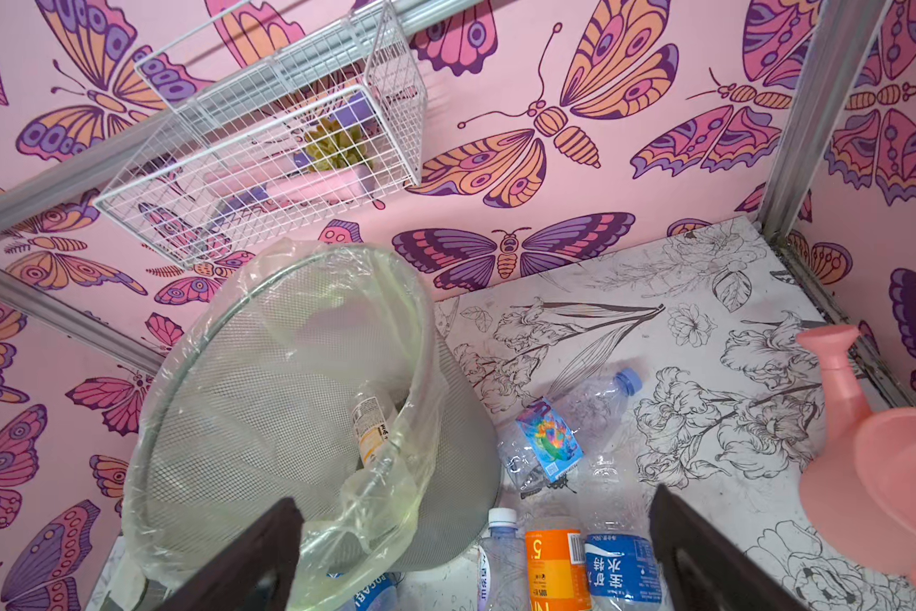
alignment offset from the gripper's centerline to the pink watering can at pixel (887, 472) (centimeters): right: 29.6, then down: 12.4
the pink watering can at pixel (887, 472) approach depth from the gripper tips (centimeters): 12.5
